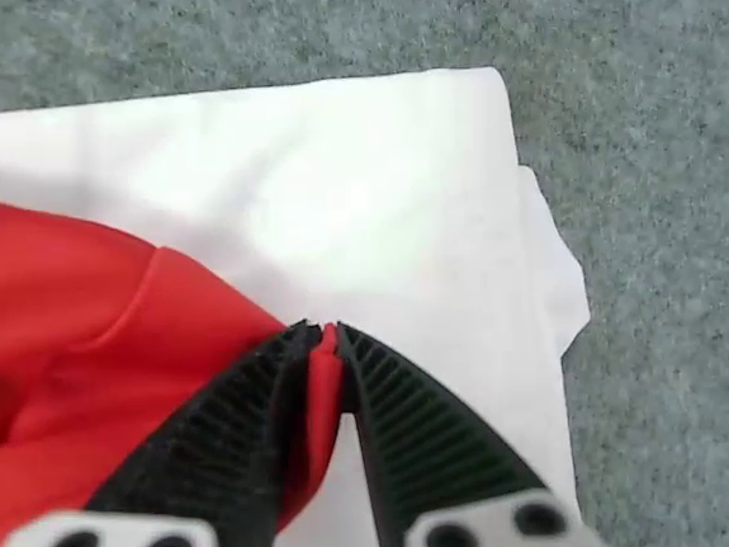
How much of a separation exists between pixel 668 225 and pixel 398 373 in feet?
0.45

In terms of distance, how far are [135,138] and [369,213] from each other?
0.202 feet

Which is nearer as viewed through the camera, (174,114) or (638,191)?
(174,114)

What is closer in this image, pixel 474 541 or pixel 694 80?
pixel 474 541

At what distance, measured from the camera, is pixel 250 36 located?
16.2cm

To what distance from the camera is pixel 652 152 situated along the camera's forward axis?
0.658 feet

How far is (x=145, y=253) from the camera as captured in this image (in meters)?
0.13

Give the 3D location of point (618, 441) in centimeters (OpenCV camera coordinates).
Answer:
(8.0, 5.3, 18.4)

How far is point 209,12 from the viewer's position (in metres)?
0.16

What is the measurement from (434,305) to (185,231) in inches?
2.65

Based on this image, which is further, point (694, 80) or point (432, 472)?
point (694, 80)

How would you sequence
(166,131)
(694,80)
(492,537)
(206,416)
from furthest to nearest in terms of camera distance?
(694,80), (166,131), (206,416), (492,537)

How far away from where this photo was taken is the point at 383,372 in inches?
4.52

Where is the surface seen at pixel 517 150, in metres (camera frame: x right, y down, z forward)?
(0.049, -0.040, 0.185)

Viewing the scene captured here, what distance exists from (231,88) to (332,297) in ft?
0.21

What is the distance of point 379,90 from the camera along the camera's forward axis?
0.508 ft

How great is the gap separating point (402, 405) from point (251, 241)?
2.51 inches

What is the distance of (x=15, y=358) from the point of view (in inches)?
4.63

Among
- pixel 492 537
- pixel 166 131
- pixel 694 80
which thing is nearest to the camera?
pixel 492 537

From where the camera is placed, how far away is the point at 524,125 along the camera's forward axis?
0.19 m

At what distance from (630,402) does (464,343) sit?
0.07 m

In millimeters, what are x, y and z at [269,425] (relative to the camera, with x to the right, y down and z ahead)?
(-17, 26, 101)

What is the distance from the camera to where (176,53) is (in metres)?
0.16
